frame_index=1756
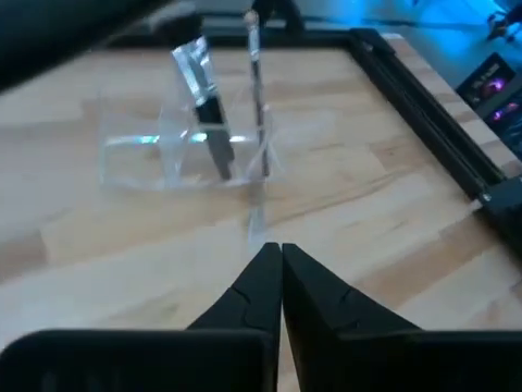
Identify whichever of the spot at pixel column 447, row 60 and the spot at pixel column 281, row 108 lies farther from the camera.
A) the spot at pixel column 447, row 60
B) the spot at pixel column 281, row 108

A

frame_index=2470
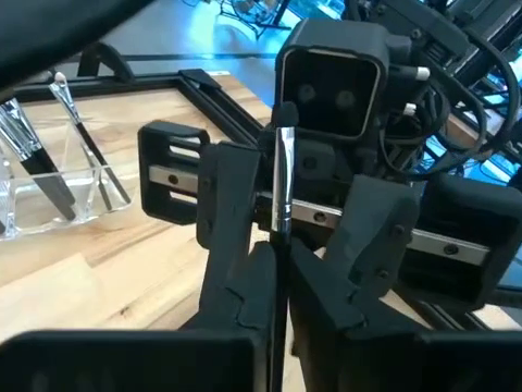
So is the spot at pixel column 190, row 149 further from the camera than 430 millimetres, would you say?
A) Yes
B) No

B

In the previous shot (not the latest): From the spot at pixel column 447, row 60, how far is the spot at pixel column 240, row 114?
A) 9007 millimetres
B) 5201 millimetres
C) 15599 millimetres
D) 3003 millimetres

D

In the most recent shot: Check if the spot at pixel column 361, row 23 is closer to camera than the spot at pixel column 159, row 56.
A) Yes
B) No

A

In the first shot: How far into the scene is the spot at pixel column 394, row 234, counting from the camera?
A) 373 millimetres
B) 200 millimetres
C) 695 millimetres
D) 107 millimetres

A

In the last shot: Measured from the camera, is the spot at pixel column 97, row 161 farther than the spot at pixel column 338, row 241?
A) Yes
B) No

A

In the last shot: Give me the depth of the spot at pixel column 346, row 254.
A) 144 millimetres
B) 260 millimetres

A

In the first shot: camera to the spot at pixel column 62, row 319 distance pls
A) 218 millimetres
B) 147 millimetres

A

